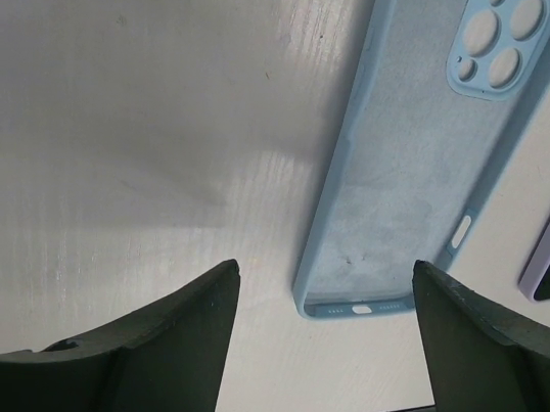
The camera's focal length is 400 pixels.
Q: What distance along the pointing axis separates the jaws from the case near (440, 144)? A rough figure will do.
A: Roughly 5 centimetres ahead of the tips.
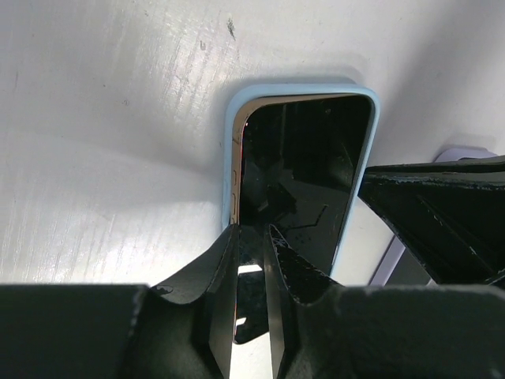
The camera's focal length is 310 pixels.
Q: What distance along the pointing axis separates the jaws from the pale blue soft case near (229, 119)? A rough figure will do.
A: Roughly 4 centimetres ahead of the tips.
